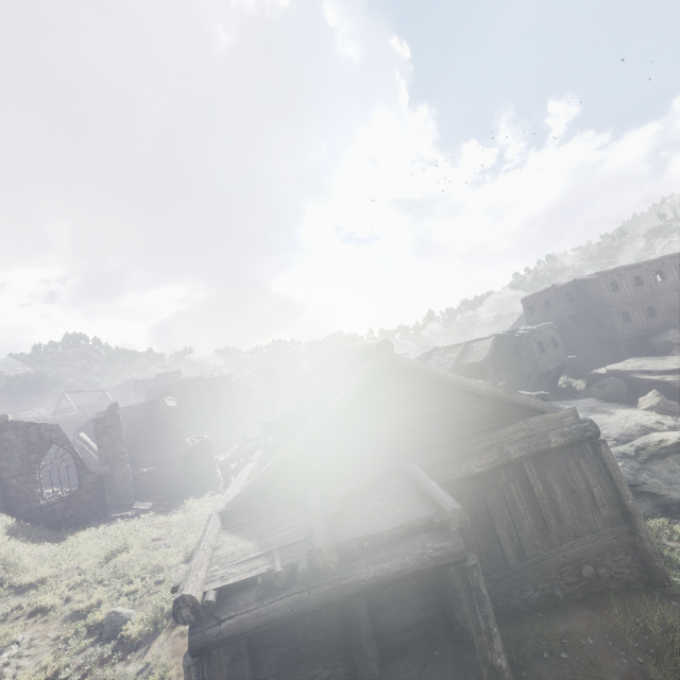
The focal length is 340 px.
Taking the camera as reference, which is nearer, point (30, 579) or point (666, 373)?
point (30, 579)

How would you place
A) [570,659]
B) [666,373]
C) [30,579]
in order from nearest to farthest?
1. [570,659]
2. [30,579]
3. [666,373]

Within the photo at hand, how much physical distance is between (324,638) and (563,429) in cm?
719

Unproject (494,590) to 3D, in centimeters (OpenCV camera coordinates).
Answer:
(343, 556, 755)

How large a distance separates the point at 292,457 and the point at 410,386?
3.21 metres

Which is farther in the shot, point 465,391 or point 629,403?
point 629,403

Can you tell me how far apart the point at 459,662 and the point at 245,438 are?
53.4 ft

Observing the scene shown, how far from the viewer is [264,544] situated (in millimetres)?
6152

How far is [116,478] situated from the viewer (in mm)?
19500

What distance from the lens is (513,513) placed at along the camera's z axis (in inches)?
311

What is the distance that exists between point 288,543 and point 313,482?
1.80m

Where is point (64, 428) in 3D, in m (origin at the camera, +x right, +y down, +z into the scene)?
(-33.91, 10.91, 41.81)

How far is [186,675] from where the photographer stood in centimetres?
502

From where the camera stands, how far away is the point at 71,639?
354 inches

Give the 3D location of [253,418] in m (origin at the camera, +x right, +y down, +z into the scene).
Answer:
(-13.27, 11.97, 52.09)

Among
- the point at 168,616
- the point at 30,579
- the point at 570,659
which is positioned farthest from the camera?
the point at 30,579

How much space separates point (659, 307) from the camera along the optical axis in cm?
2859

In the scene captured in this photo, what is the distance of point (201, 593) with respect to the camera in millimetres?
5340

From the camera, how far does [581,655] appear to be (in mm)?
6473

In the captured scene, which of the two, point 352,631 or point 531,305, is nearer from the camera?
point 352,631

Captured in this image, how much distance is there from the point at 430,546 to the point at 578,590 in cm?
504

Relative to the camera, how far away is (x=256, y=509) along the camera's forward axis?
746 centimetres

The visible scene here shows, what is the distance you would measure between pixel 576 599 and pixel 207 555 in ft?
26.8
